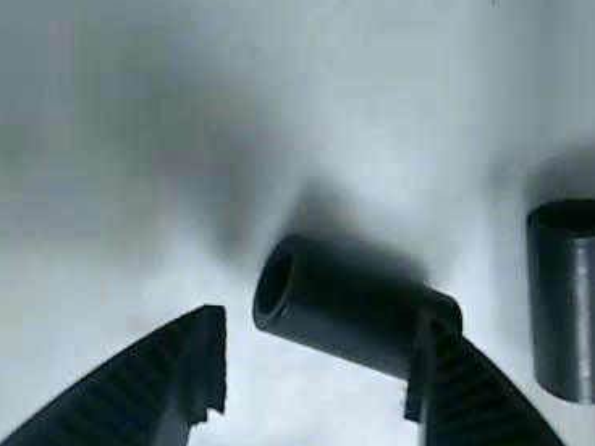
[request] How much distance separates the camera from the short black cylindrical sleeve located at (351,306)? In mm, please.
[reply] The distance from the camera to the short black cylindrical sleeve located at (351,306) is 141 mm.
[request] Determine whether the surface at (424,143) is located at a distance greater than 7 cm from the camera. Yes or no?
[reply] Yes.
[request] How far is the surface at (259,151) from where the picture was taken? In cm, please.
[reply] The z-distance from the camera to the surface at (259,151) is 13.7 cm.
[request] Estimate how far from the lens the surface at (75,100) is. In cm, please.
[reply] The z-distance from the camera to the surface at (75,100) is 12.9 cm.
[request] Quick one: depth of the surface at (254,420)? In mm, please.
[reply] In camera coordinates, the surface at (254,420) has a depth of 160 mm.
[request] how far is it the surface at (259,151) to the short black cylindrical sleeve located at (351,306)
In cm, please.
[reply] The estimated distance from the short black cylindrical sleeve located at (351,306) to the surface at (259,151) is 3.5 cm.
